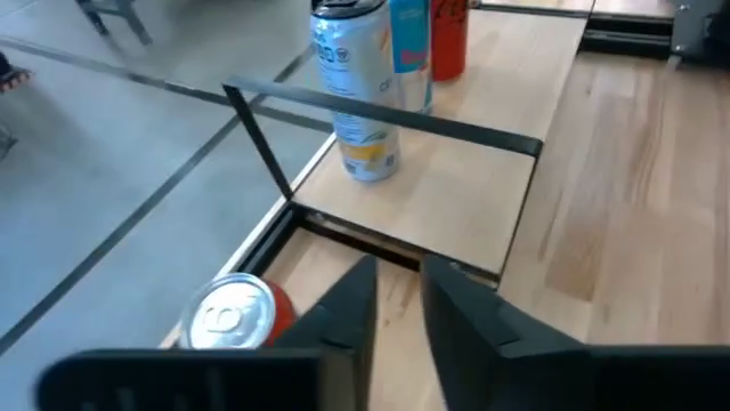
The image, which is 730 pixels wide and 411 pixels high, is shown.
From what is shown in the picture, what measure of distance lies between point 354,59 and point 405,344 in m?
0.219

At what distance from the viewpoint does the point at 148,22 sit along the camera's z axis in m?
2.999

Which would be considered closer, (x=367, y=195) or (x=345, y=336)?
(x=345, y=336)

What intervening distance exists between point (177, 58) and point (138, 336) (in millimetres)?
2014

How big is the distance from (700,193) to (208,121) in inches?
83.41

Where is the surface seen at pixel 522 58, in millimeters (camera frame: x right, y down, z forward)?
(186, -180, 441)

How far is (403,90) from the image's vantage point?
1.170 feet

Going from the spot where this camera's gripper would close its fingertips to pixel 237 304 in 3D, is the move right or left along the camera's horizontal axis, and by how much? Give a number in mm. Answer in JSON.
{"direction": "left", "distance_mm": 81}

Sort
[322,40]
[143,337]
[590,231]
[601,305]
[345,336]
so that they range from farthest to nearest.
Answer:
[143,337] > [590,231] > [601,305] > [322,40] > [345,336]

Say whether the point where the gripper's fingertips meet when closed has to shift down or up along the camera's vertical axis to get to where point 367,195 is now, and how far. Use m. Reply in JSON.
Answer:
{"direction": "up", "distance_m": 0.031}

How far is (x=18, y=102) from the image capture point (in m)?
2.481

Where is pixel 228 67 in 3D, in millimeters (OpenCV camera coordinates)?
(-894, -906, 2365)

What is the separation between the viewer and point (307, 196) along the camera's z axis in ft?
1.146

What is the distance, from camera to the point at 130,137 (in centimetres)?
204.5

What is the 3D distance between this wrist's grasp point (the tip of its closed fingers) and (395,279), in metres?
0.229

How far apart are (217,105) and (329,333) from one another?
2308mm

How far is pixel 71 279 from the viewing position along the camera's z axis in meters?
1.486

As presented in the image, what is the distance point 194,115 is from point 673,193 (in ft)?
7.255

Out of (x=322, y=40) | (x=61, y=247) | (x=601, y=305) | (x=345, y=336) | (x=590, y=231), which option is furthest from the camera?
(x=61, y=247)

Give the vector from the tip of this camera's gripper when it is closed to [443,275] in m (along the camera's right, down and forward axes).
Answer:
(0.008, -0.003, -0.020)

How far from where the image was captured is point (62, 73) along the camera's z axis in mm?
2645

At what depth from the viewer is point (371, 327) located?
72 millimetres

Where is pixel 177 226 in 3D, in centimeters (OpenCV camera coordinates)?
(-81.6, 7.6, 157.7)

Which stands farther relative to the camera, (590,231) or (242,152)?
(242,152)

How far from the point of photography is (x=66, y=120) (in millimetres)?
2255

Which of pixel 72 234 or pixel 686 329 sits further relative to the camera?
pixel 72 234

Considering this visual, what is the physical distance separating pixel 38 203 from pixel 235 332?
2.246 metres
